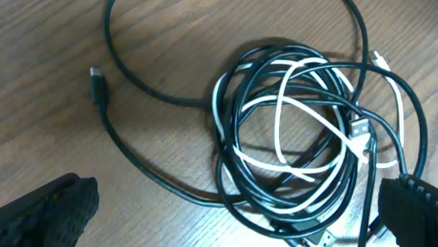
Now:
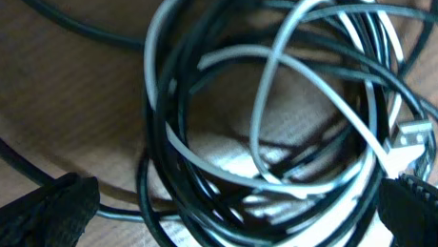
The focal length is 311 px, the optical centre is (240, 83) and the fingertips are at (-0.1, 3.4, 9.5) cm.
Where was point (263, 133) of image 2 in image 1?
[282, 146]
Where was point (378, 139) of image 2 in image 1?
[345, 135]
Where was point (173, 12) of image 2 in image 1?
[223, 85]
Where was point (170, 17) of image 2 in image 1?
[222, 88]
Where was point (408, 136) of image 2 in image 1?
[358, 128]
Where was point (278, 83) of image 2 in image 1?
[284, 115]
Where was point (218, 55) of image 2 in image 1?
[250, 103]
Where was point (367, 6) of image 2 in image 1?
[324, 65]
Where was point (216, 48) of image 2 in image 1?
[248, 99]
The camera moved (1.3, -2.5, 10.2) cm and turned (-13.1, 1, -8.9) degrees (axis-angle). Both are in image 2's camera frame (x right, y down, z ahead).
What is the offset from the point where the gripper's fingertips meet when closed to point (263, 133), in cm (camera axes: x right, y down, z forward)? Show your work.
Same point in image 1: (282, 146)
Lens distortion: small
With the camera's turn undone = (282, 146) rotated by (13.1, -1, 8.9) degrees = (271, 79)
Disparity in y = 79 - 133 = -54 px
Pixels from centre = 79 - 83 = -4 px
Depth = (focal length · move down - pixels from centre · move ahead) / disparity = (311 · (-2.5) - (-4) · 10.2) / (-54) = (-777.5 - (-40.8)) / (-54) = -736.7 / (-54) = 13.6 cm
Right of the camera = (x - centre x) · depth / focal length = (263 - 240) · 13.6 / 311 = 1.0 cm
Down from the camera = (y - centre y) · depth / focal length = (133 - 83) · 13.6 / 311 = 2.2 cm
From the fingertips = (right, down, depth) - fingertips = (1.0, 2.2, 13.6) - (-0.1, 3.4, 9.5) = (1.1, -1.2, 4.1) cm
If I closed now, would that point be between the fingertips? no
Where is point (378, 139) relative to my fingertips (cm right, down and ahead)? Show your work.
Same point in image 1: (345, 135)
Lens distortion: small
With the camera's turn undone = (345, 135) rotated by (13.1, -1, 8.9) degrees = (334, 78)
Disparity in y = 78 - 139 = -61 px
Pixels from centre = 78 - 83 = -5 px
Depth = (focal length · move down - pixels from centre · move ahead) / disparity = (311 · (-2.5) - (-5) · 10.2) / (-61) = (-777.5 - (-51)) / (-61) = -726.5 / (-61) = 11.9 cm
Right of the camera = (x - centre x) · depth / focal length = (378 - 240) · 11.9 / 311 = 5.3 cm
Down from the camera = (y - centre y) · depth / focal length = (139 - 83) · 11.9 / 311 = 2.1 cm
From the fingertips = (right, down, depth) - fingertips = (5.3, 2.1, 11.9) - (-0.1, 3.4, 9.5) = (5.4, -1.3, 2.4) cm
If I closed now, would that point be between the fingertips? no
